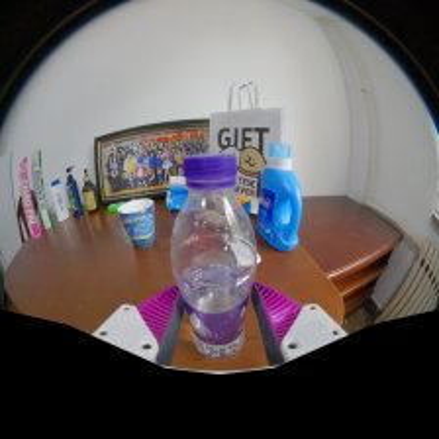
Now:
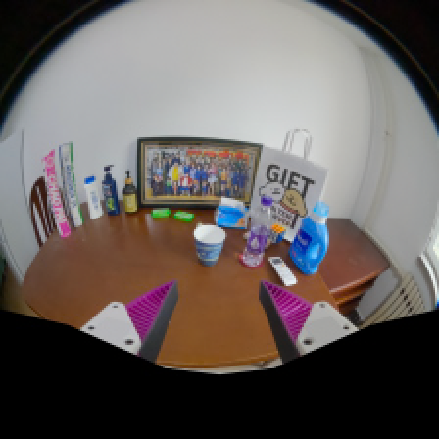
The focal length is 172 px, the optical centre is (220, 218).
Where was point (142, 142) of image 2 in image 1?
[98, 140]
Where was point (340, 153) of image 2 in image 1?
[315, 120]
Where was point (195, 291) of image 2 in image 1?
[116, 274]
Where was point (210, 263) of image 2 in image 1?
[144, 244]
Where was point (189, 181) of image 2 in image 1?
[143, 170]
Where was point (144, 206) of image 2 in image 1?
[104, 204]
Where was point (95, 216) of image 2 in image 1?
[62, 218]
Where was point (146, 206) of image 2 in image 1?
[106, 203]
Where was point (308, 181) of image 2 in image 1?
[262, 130]
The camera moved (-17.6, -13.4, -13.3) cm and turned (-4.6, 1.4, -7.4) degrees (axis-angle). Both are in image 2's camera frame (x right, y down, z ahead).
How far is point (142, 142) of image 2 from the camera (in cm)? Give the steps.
Same point in image 1: (98, 140)
Lens distortion: too large to triangulate
Depth by eye ≈ 67.0 cm
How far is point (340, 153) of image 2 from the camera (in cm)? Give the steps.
Same point in image 1: (315, 120)
Lens distortion: too large to triangulate
Depth by eye ≈ 86.6 cm
